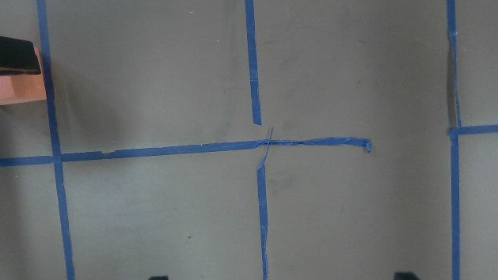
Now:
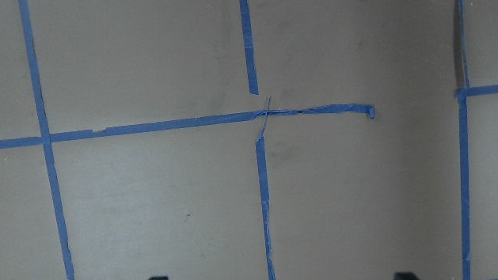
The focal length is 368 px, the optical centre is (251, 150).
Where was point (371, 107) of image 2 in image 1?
[368, 142]
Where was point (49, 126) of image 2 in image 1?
[61, 147]
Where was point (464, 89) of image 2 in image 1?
[456, 128]
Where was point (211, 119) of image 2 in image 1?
[216, 146]
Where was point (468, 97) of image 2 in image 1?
[459, 136]
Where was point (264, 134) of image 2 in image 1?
[266, 162]
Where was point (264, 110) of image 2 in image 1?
[266, 140]
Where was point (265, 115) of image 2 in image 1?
[267, 144]
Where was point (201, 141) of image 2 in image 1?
[205, 166]
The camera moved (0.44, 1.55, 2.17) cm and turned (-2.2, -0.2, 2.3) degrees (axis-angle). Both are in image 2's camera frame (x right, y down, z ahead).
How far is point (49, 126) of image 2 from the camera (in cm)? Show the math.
In image 1: (61, 147)
Lens distortion: small
Corrected for the turn = (61, 147) rotated by (2.2, 0.2, -2.3) degrees = (62, 140)
Shift in y = 140 − 126 = 14 px
Pixels from centre = 140 − 150 = -10 px
Depth = (focal length × move down − pixels from centre × move ahead) ÷ shift = (368 × 1.55 − (-10) × 2.17) ÷ 14 = (570.4 − (-21.7)) ÷ 14 = 592.1 ÷ 14 = 42.3 cm
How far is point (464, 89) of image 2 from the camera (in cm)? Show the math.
In image 1: (456, 128)
Lens distortion: small
Corrected for the turn = (456, 128) rotated by (2.2, 0.2, -2.3) degrees = (457, 105)
Shift in y = 105 − 89 = 16 px
Pixels from centre = 105 − 150 = -45 px
Depth = (focal length × move down − pixels from centre × move ahead) ÷ shift = (368 × 1.55 − (-45) × 2.17) ÷ 16 = (570.4 − (-97.65)) ÷ 16 = 668.05 ÷ 16 = 41.8 cm
